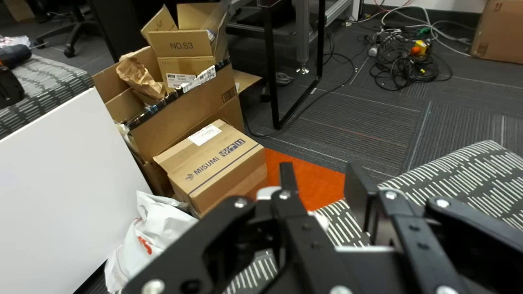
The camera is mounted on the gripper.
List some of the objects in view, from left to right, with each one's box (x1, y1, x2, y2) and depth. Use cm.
1. patterned fabric ottoman: [0, 55, 94, 139], 62.6 cm
2. white plastic bag: [0, 35, 31, 48], 77.6 cm
3. black office chair: [34, 0, 99, 58], 220.3 cm
4. cardboard box: [93, 47, 260, 196], 96.3 cm
5. white plastic bag: [105, 191, 197, 293], 72.4 cm
6. brown crumpled paper: [116, 56, 166, 100], 111.8 cm
7. cardboard box: [141, 0, 227, 59], 95.2 cm
8. cardboard box: [154, 120, 267, 215], 92.1 cm
9. cardboard box: [158, 56, 217, 93], 106.5 cm
10. patterned fabric ottoman: [224, 140, 523, 294], 34.3 cm
11. black metal frame: [226, 22, 292, 43], 165.8 cm
12. tangled black cable: [243, 27, 364, 138], 176.3 cm
13. tangled black cable: [369, 30, 453, 91], 151.0 cm
14. cardboard box: [471, 0, 523, 64], 145.4 cm

